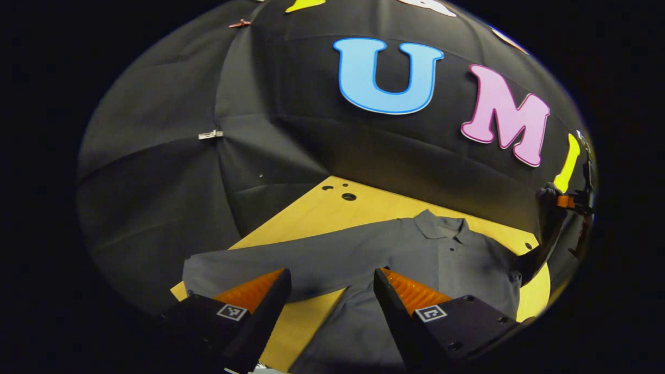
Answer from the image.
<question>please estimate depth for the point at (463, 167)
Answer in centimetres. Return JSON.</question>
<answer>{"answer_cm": 47.3}</answer>
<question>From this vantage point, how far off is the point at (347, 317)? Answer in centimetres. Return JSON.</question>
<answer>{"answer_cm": 20.2}</answer>
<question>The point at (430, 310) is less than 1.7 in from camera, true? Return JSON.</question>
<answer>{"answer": false}</answer>
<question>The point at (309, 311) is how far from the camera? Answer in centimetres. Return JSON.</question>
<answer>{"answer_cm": 21.3}</answer>
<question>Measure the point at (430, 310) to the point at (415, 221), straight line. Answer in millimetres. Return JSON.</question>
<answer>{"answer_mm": 471}</answer>
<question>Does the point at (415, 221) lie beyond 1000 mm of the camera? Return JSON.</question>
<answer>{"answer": false}</answer>
